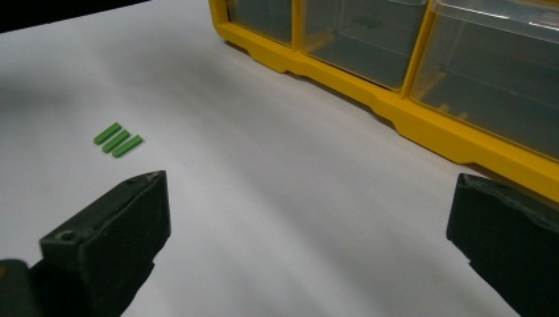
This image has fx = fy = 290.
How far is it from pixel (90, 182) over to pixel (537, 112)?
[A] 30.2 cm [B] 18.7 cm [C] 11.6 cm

[A]

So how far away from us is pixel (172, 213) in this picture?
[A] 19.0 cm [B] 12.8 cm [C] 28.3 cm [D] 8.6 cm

[A]

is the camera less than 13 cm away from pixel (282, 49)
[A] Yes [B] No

[B]

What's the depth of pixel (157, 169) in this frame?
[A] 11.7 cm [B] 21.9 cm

[B]

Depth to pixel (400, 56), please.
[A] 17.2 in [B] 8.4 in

[B]

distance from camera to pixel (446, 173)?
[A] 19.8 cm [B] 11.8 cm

[A]

